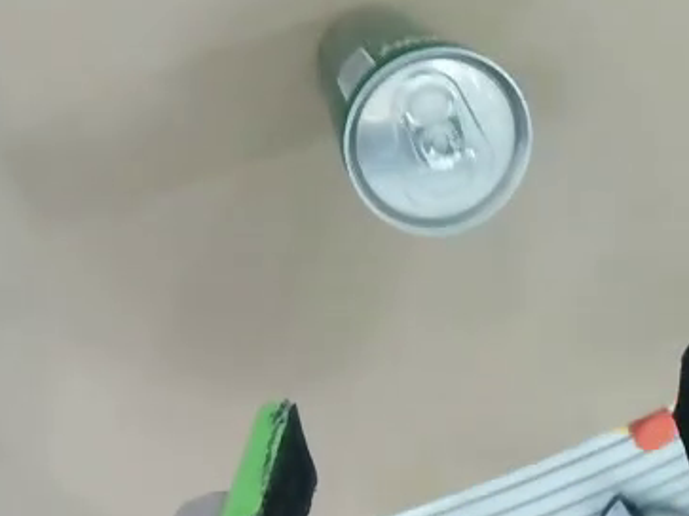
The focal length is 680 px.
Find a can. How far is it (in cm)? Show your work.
Position in the image: (429, 116)
Edges: (370, 206), (455, 45)
Size in the image = √((455 − 370)² + (206 − 45)²) = 182 px
Physical size ≈ 4.9 cm
Distance from the camera = focal length × physical size / size in the image = 680 × 4.9 / 182 = 18.3 cm
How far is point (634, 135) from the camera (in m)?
0.34
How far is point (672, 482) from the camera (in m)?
0.66
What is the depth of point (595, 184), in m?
0.35
